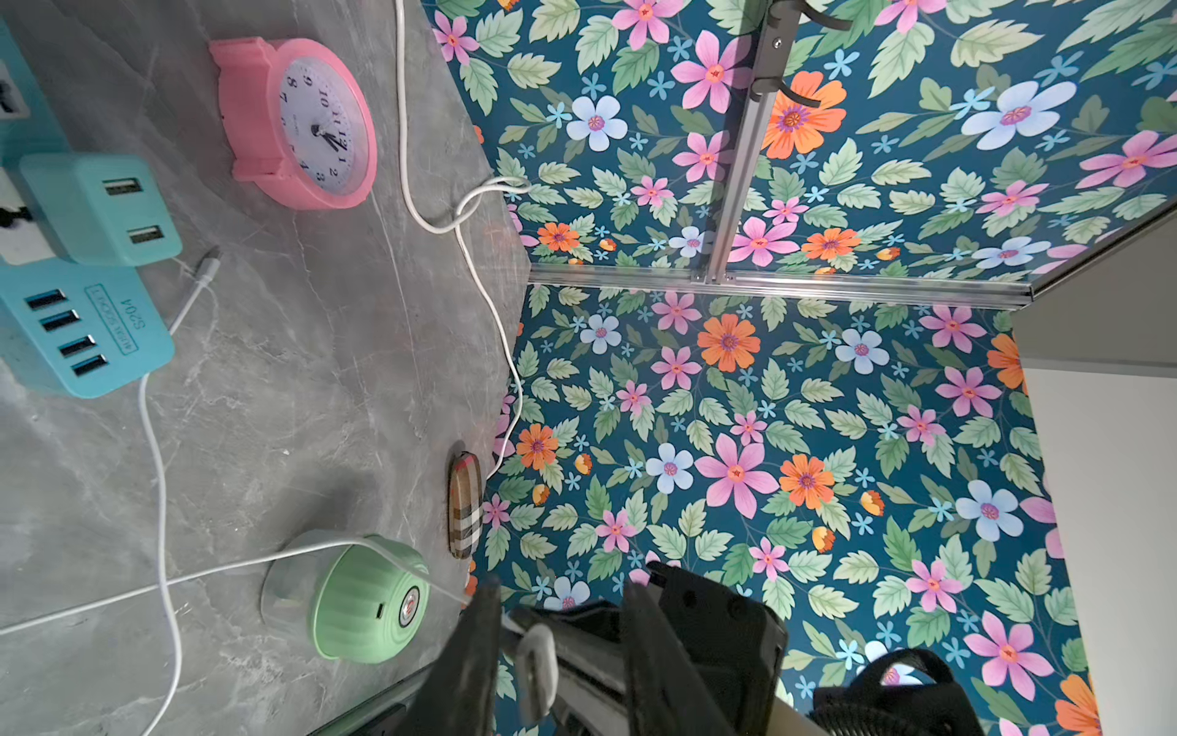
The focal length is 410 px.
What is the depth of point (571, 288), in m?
0.919
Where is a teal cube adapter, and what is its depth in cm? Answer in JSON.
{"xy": [95, 197], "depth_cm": 16.4}
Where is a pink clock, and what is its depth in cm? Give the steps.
Location: (296, 116)
Opposite edges: (227, 133), (368, 109)
Apparent size = sqrt((368 - 227)^2 + (133 - 109)^2) = 143 px
Physical size ≈ 10.4 cm
Distance = focal length * physical size / apparent size = 410 * 10.4 / 143 = 29.8 cm
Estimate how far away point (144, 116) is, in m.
0.230
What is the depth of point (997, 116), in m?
0.490
